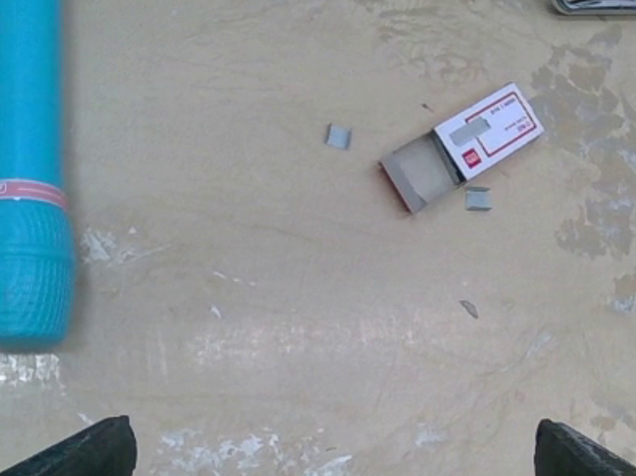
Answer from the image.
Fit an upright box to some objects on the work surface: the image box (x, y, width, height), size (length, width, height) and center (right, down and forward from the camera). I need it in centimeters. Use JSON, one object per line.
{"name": "small cardboard box", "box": [380, 83, 163, 129], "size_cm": [10.0, 3.7, 1.6], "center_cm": [8.6, -5.3, 41.5]}

